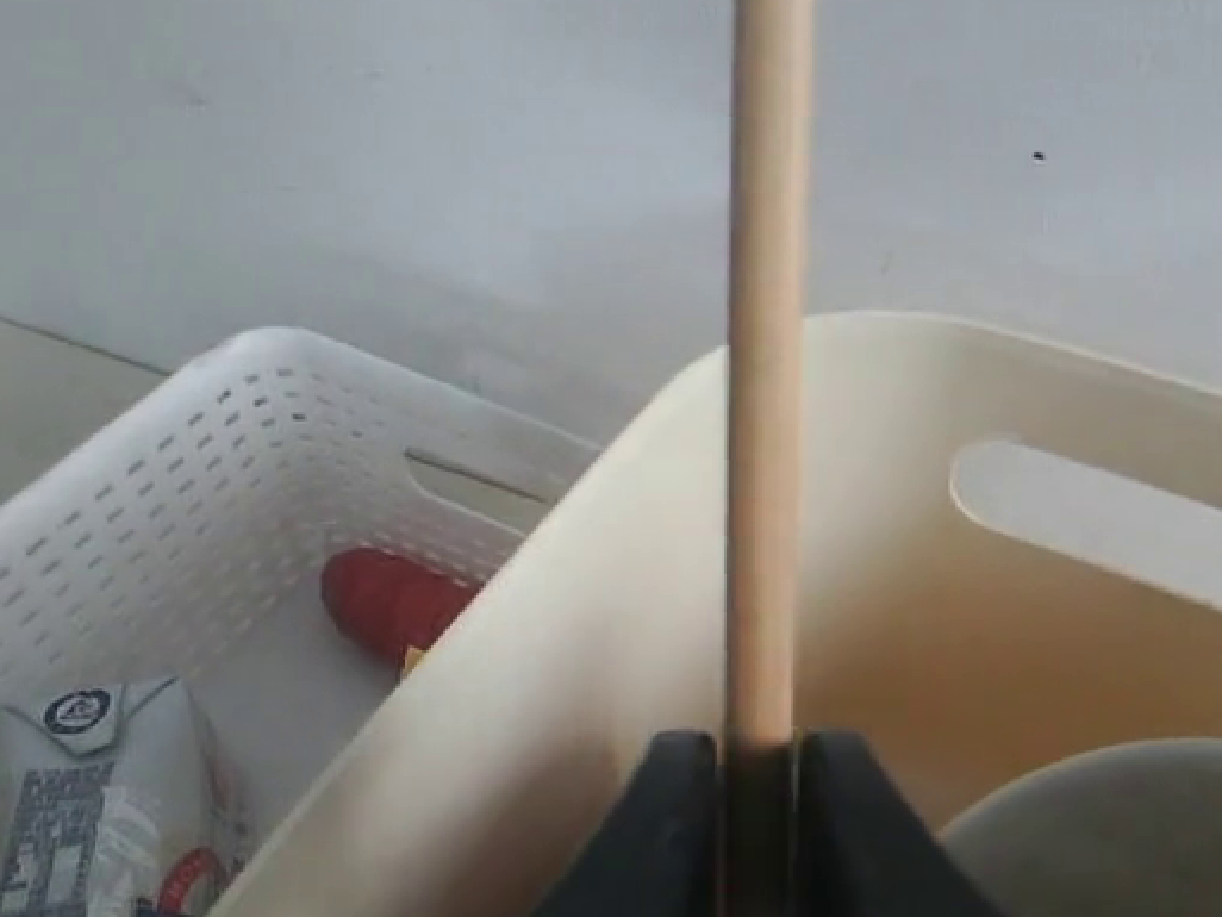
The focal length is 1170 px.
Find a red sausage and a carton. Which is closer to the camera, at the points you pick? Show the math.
Red sausage: pixel (396, 603), depth ≈ 33.7 cm
Carton: pixel (89, 796), depth ≈ 26.5 cm
Depths: 26.5 < 33.7
Closer: carton
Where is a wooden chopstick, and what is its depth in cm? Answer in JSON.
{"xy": [770, 325], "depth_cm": 9.5}
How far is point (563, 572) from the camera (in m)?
0.21
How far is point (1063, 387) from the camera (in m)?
0.24
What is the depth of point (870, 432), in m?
0.26
